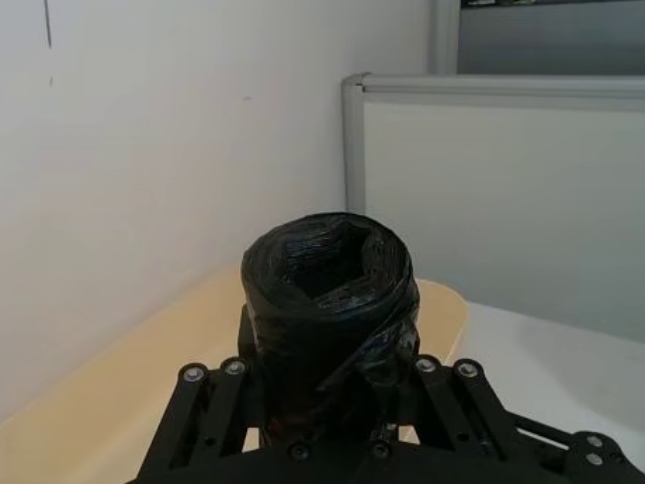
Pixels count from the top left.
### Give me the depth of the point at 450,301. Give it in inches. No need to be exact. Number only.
24

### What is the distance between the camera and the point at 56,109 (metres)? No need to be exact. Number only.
0.43

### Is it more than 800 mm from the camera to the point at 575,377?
No.

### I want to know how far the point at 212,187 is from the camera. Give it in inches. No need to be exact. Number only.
24

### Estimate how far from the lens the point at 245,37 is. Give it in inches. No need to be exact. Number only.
24

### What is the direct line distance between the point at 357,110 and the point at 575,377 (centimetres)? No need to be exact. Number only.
44

